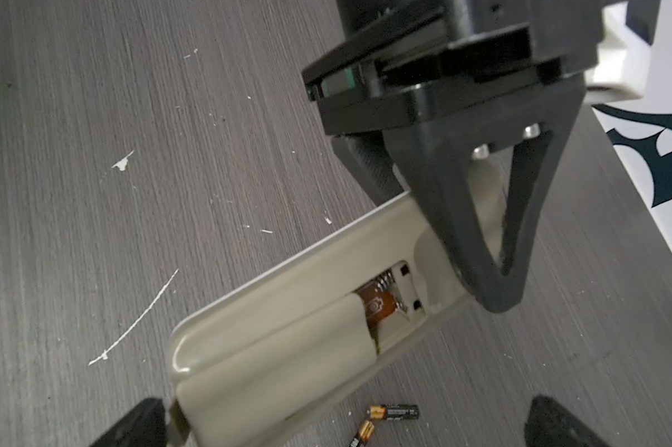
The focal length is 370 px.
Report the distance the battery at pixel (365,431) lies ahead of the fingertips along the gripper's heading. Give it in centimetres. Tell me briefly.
Close to 12.2 centimetres.
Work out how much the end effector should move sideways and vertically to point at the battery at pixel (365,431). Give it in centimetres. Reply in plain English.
Needs 1.5 centimetres to the right and 19.0 centimetres down to point at the battery at pixel (365,431).
